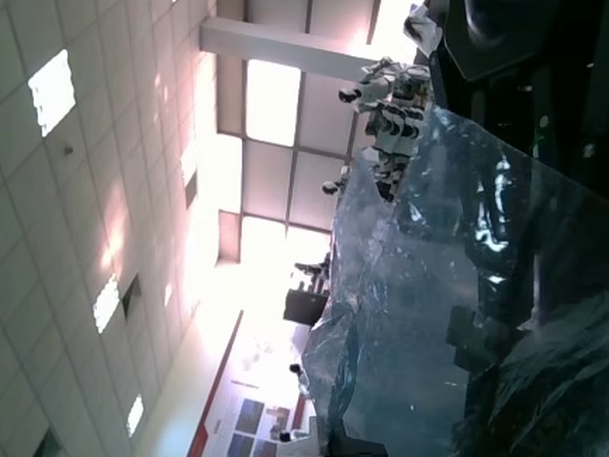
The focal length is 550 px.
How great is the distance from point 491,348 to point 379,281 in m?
0.041

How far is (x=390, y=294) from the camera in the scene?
0.574 ft

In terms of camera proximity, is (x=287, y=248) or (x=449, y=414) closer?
(x=449, y=414)

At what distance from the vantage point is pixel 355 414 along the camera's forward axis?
167mm

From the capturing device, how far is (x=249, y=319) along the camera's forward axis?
825.7cm

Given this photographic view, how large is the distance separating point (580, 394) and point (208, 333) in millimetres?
8303

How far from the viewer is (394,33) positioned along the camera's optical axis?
6.396 meters

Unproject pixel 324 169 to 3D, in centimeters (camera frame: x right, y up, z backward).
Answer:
(27.2, 81.1, -763.8)

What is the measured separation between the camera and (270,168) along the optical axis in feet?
25.874

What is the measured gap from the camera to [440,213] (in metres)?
0.182

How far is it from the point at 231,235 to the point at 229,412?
8.977 ft

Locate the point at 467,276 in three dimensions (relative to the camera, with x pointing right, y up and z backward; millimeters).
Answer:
(52, -15, -177)

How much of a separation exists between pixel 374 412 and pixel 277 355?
25.860 feet

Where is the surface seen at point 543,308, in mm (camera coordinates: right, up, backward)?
(76, -26, -174)

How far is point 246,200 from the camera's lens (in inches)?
325.34

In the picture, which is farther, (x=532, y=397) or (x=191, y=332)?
(x=191, y=332)

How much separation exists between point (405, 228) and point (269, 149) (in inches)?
301.93

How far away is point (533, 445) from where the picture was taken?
0.168m

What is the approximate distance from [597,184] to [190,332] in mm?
8397

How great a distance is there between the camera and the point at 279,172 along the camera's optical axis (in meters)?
7.889

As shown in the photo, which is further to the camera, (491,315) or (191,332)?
(191,332)
